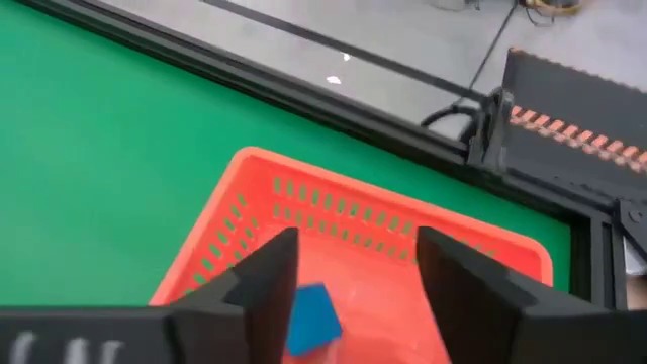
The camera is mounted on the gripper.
Q1. Find the depth of point x=628, y=225.
A1. 20.1 centimetres

Q2. How do point x=339, y=51 and point x=31, y=58 compare, which is closer to the camera?
A2. point x=31, y=58

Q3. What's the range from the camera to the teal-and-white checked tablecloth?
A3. I can't answer that: there isn't a teal-and-white checked tablecloth in the photo.

Q4. Locate a red bin with one point.
A4. x=253, y=218

Q5. Point to a blue block.
A5. x=311, y=315

